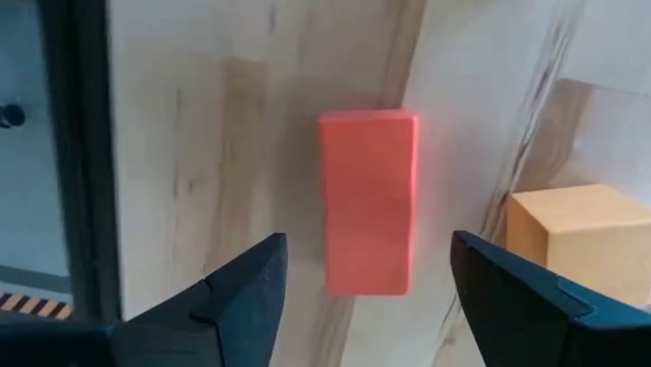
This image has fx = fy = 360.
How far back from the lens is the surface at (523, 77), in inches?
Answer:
Approximately 4.3 inches.
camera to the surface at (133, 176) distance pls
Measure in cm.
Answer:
It's about 13.4 centimetres away.
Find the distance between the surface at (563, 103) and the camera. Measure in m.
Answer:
0.111 metres or so.
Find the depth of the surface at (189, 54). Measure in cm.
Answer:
About 11.7 centimetres from the camera.
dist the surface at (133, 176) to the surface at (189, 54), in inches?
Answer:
About 2.0 inches apart.
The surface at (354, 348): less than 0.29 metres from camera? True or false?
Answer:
true
